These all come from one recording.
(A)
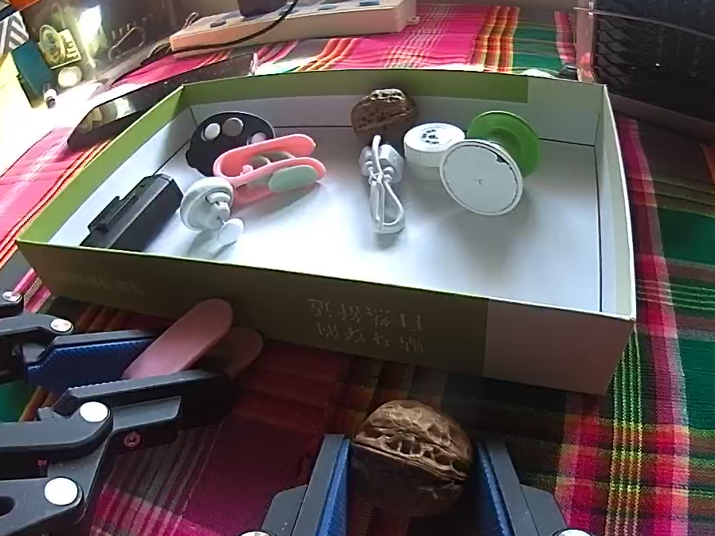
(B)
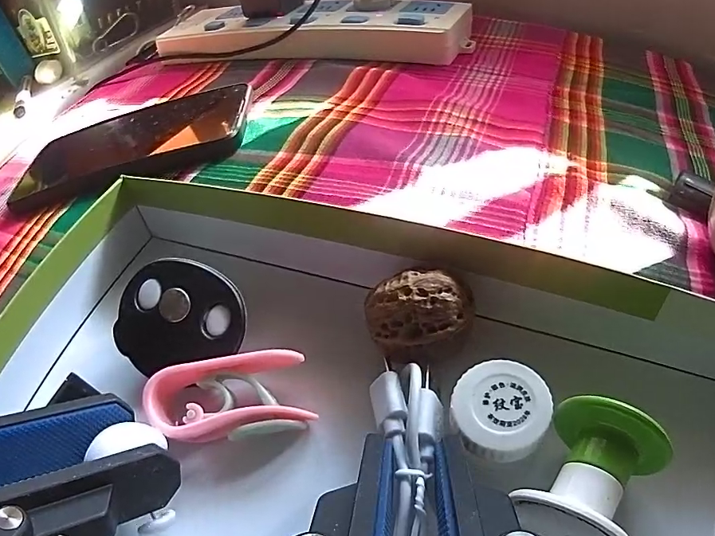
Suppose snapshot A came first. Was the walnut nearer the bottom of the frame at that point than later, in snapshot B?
Yes.
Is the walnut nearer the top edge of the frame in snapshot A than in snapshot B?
No.
